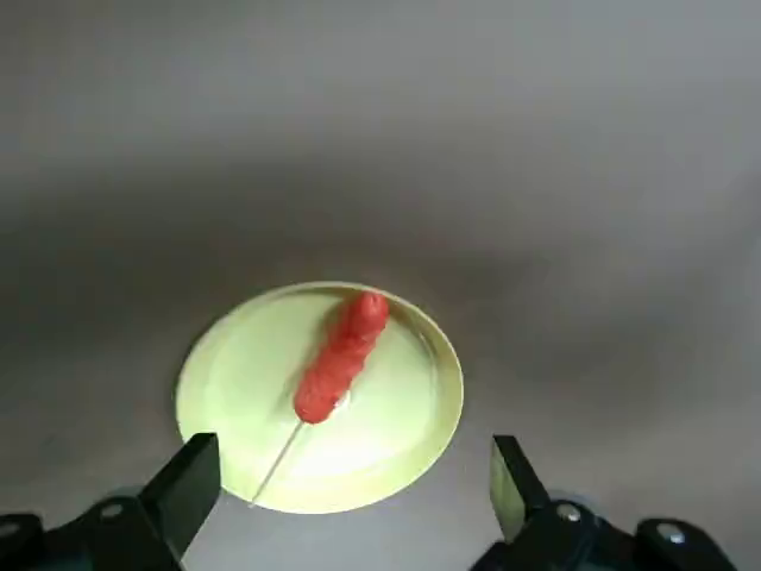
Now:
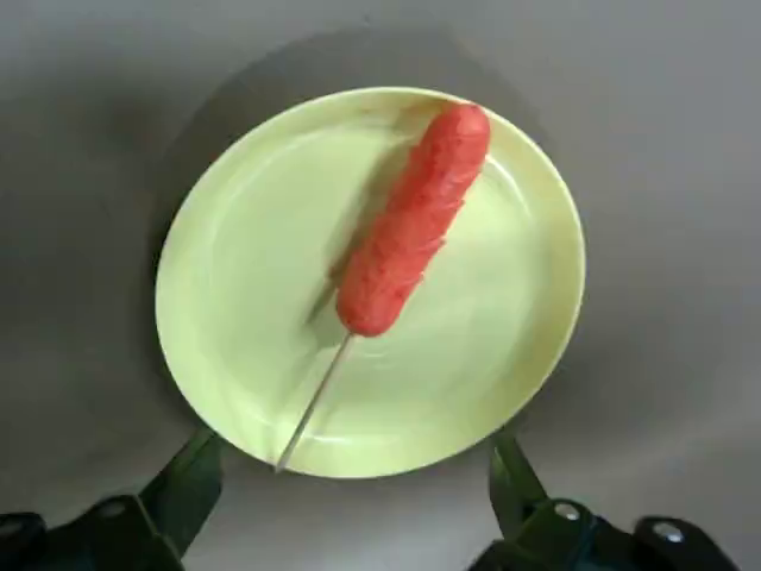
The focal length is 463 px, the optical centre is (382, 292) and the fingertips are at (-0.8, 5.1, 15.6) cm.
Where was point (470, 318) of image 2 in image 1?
[392, 406]
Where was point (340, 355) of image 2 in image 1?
[296, 433]
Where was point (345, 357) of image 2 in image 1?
[301, 432]
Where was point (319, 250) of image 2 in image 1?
[286, 366]
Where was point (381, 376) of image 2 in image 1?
[327, 443]
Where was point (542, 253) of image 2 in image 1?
[439, 370]
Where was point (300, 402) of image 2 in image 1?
[269, 461]
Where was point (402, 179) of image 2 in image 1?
[336, 330]
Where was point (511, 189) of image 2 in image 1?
[416, 331]
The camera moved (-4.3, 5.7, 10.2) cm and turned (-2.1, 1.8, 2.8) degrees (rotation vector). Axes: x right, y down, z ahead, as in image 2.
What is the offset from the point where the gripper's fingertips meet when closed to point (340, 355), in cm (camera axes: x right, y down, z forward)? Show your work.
Same point in image 1: (296, 433)
Lens distortion: small
Without the rotation = (296, 433) rotated by (2.1, -1.8, -2.8) degrees = (288, 420)
Shift in y = 420 - 355 = 65 px
Pixels from centre = 420 - 292 = 128 px
Depth = (focal length * move down - pixels from centre * move ahead) / shift = (463 * 5.7 - 128 * 10.2) / 65 = (2639.1 - 1305.6) / 65 = 1333.5 / 65 = 20.5 cm
Right of the camera = (x - centre x) * depth / focal length = (340 - 382) * 20.5 / 463 = -1.9 cm
Down from the camera = (y - centre y) * depth / focal length = (355 - 292) * 20.5 / 463 = 2.8 cm
From the fingertips = (right, down, depth) - fingertips = (-1.9, 2.8, 20.5) - (-0.8, 5.1, 15.6) = (-1.1, -2.3, 4.9) cm
Is that point where the fingertips would close? no
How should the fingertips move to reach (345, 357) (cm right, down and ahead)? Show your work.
Same point in image 1: (301, 432)
Lens distortion: small
Without the rotation = (301, 432) rotated by (2.1, -1.8, -2.8) degrees = (293, 419)
Shift in y = 419 - 357 = 62 px
Pixels from centre = 419 - 292 = 127 px
Depth = (focal length * move down - pixels from centre * move ahead) / shift = (463 * 5.7 - 127 * 10.2) / 62 = (2639.1 - 1295.4) / 62 = 1343.7 / 62 = 21.7 cm
Right of the camera = (x - centre x) * depth / focal length = (345 - 382) * 21.7 / 463 = -1.7 cm
Down from the camera = (y - centre y) * depth / focal length = (357 - 292) * 21.7 / 463 = 3.0 cm
From the fingertips = (right, down, depth) - fingertips = (-1.7, 3.0, 21.7) - (-0.8, 5.1, 15.6) = (-0.9, -2.1, 6.1) cm
Is that point where the fingertips would close? no
